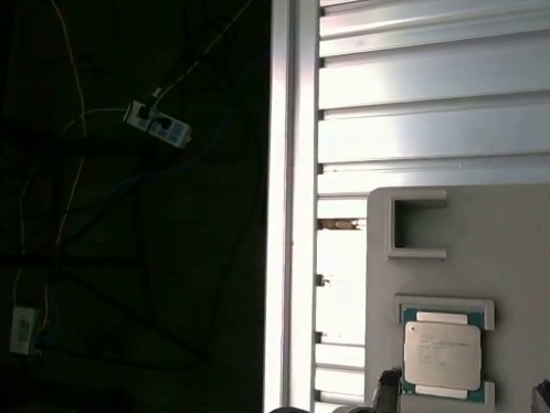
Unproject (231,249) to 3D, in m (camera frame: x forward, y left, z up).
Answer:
(1.215, 0.122, -0.119)

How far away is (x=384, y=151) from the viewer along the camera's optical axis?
0.29 m

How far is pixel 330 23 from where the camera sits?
1.044 ft

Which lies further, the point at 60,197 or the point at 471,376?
the point at 60,197

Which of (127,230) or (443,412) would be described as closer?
(443,412)

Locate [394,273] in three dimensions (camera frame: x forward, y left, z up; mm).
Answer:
(278, -76, -43)

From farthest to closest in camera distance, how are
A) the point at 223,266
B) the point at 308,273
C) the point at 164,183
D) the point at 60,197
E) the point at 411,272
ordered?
the point at 60,197
the point at 164,183
the point at 223,266
the point at 308,273
the point at 411,272

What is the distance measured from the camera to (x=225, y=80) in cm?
129.4

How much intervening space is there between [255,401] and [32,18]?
155.0 cm

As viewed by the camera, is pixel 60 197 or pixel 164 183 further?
pixel 60 197

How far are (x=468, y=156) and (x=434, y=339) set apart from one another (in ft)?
0.38

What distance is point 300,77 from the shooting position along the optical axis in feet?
1.05

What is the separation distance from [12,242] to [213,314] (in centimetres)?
83.7

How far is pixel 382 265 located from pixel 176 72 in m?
1.22

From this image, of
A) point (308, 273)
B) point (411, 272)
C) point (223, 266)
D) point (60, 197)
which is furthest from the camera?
point (60, 197)

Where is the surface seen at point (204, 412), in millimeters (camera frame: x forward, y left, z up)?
(1169, 193, -567)

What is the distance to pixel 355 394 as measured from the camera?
10.97 inches

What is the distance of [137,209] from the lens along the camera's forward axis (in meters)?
1.35

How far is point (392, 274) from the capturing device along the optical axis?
0.28 meters

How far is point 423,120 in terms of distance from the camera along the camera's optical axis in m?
0.29

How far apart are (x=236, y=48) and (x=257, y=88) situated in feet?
0.48

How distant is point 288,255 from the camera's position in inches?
11.99

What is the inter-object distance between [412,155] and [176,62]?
3.986 feet
